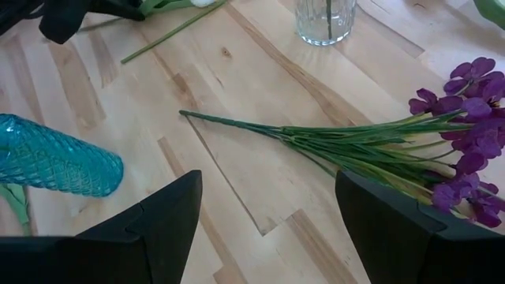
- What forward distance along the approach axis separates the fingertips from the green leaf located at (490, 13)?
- Estimated 165 millimeters.
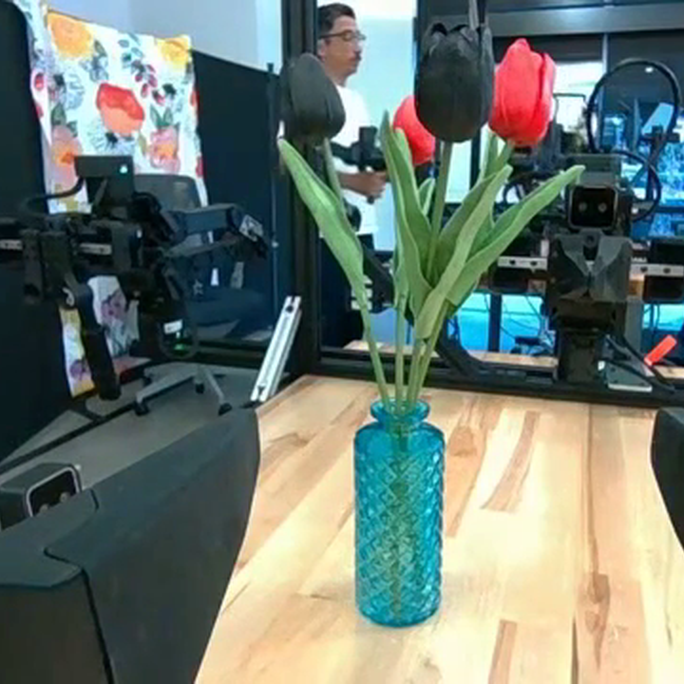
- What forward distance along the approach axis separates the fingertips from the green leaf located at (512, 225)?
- Estimated 220 millimeters.
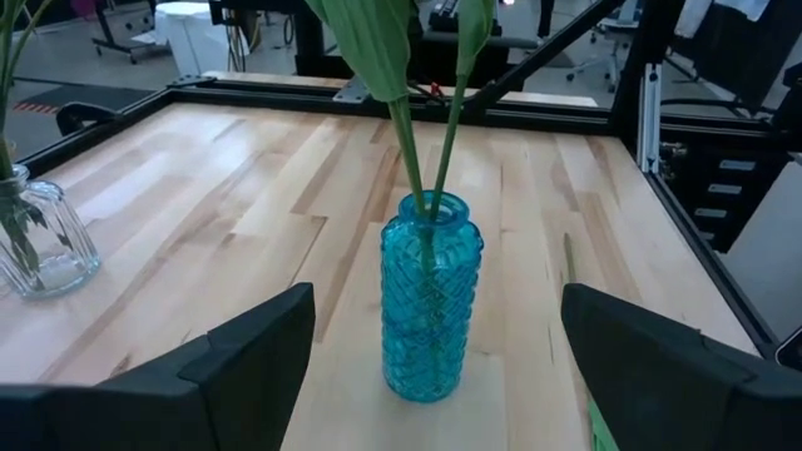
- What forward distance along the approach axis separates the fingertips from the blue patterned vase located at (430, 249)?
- Estimated 87 millimeters.
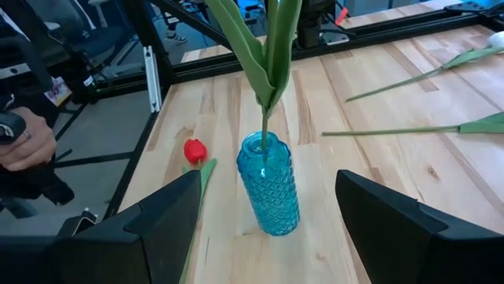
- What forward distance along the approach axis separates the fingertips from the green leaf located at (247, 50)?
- Estimated 38 millimeters.
